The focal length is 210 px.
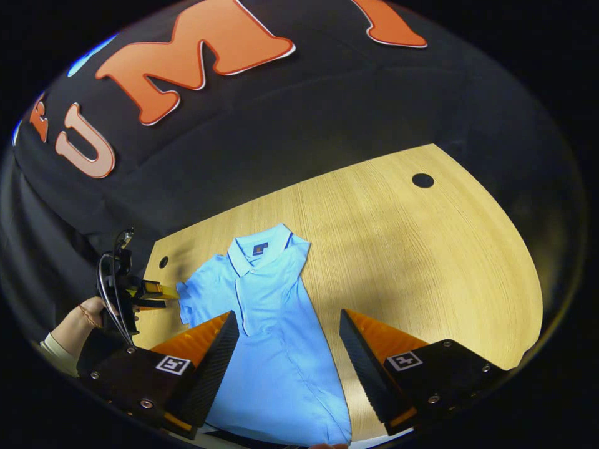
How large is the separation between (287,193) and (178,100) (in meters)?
0.408

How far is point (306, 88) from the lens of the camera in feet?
1.049

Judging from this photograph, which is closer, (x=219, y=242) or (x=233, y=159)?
(x=233, y=159)

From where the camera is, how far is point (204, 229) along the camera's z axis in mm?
624

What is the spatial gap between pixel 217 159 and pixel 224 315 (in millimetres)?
441

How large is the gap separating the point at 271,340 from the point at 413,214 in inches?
15.44

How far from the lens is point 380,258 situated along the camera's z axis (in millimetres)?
340

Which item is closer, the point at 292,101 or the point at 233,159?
the point at 292,101

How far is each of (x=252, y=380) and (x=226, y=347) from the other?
266 millimetres

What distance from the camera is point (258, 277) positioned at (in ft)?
1.347

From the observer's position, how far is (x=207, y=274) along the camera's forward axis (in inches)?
18.59

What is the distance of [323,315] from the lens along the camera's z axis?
12.11 inches

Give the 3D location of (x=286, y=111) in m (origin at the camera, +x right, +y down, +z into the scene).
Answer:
(-0.022, -0.276, 0.367)

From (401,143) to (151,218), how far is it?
0.879 m

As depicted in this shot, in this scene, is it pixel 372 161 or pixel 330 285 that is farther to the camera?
pixel 372 161

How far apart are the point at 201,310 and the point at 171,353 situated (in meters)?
0.407

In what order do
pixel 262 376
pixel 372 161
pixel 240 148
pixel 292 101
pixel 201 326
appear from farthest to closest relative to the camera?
pixel 372 161 > pixel 240 148 > pixel 292 101 > pixel 262 376 > pixel 201 326

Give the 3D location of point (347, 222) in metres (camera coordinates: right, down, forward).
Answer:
(0.104, -0.004, 0.428)

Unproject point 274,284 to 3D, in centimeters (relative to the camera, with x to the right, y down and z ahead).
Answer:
(-4.9, 13.6, 38.3)

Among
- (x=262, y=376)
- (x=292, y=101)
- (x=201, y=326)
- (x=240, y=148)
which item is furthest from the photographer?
(x=240, y=148)

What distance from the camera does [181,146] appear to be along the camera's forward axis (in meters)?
0.385

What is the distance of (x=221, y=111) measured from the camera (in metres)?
0.336

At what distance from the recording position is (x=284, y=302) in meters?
0.350
